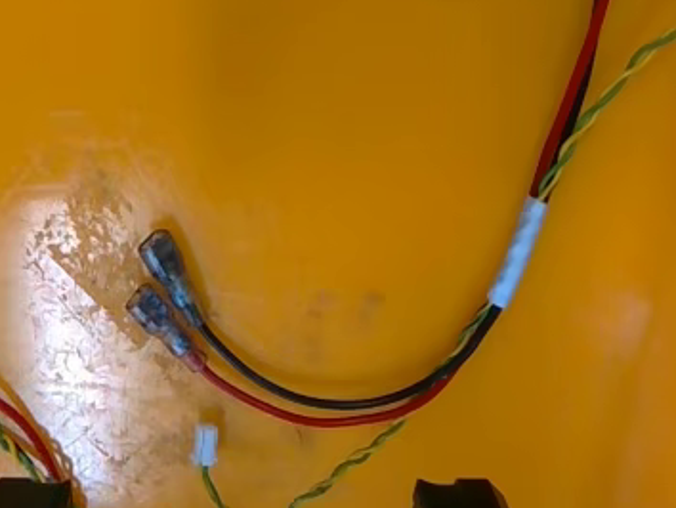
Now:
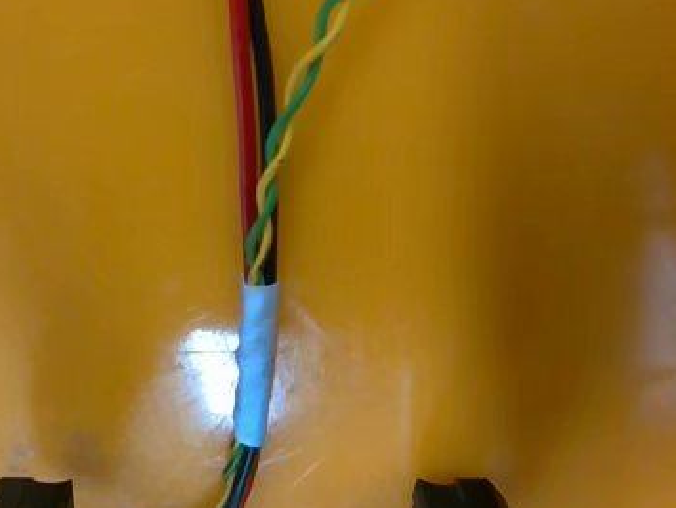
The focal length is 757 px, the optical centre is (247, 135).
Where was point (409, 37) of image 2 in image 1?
[666, 78]
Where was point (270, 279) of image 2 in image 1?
[547, 202]
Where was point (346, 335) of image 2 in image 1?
[571, 248]
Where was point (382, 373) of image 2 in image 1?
[583, 277]
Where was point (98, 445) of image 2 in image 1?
[384, 302]
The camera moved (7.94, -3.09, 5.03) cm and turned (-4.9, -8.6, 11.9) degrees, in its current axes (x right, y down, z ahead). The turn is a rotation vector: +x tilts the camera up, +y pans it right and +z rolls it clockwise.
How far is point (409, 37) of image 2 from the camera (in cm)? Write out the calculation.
Same point in image 1: (666, 78)
Lens distortion: small
Corrected for the turn = (666, 78) rotated by (4.9, 8.6, -11.9) degrees = (806, -105)
Parallax in x = 806 - 409 = 397 px
Pixels from centre = 806 - 247 = 559 px
Depth = (focal length · move right - pixels from centre · move ahead) / parallax = (757 · 7.94 - 559 · 5.03) / 397 = (6010.58 - 2811.77) / 397 = 3198.81 / 397 = 8.1 cm
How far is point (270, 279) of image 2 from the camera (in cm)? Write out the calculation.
Same point in image 1: (547, 202)
Lens distortion: small
Corrected for the turn = (547, 202) rotated by (4.9, 8.6, -11.9) degrees = (688, 60)
Parallax in x = 688 - 270 = 418 px
Pixels from centre = 688 - 247 = 441 px
Depth = (focal length · move right - pixels from centre · move ahead) / parallax = (757 · 7.94 - 441 · 5.03) / 418 = (6010.58 - 2218.23) / 418 = 3792.35 / 418 = 9.1 cm
